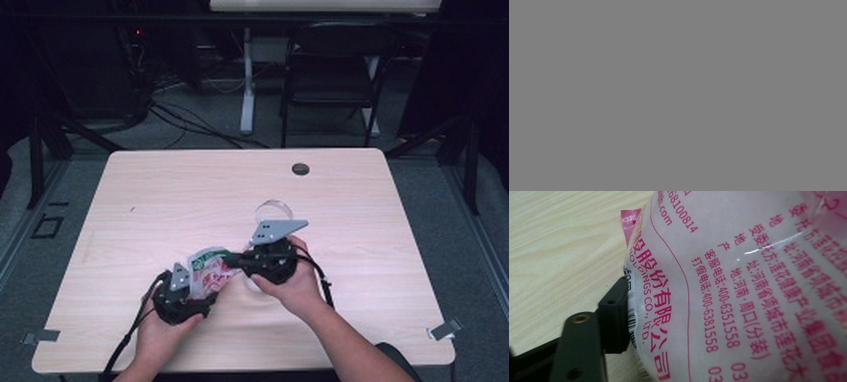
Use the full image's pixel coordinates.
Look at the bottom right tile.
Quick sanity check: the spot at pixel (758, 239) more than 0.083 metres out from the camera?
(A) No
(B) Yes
A
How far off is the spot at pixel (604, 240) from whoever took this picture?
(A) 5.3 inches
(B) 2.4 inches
A
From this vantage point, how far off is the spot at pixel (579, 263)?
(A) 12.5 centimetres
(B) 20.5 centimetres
A
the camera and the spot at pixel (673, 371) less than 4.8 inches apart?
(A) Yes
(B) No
A
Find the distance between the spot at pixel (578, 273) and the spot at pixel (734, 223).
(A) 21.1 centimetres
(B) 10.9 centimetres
B
